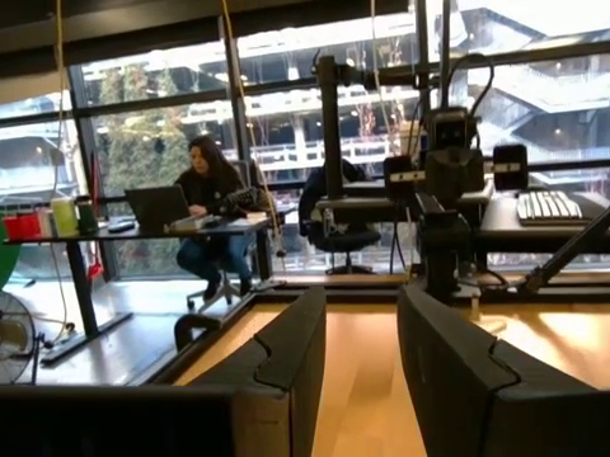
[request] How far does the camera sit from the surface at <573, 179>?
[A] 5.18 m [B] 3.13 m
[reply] [B] 3.13 m
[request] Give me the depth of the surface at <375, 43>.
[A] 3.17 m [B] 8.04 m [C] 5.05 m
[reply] [A] 3.17 m
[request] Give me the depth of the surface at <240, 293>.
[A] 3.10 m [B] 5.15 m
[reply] [A] 3.10 m
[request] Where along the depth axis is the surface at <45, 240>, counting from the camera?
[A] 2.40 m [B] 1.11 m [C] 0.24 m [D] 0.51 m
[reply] [A] 2.40 m
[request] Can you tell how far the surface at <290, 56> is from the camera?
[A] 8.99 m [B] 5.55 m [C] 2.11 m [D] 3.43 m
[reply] [D] 3.43 m
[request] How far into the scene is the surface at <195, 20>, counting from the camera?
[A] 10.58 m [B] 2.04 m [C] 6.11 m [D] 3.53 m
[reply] [D] 3.53 m
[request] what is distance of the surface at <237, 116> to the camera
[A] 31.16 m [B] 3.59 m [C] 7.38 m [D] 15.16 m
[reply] [B] 3.59 m
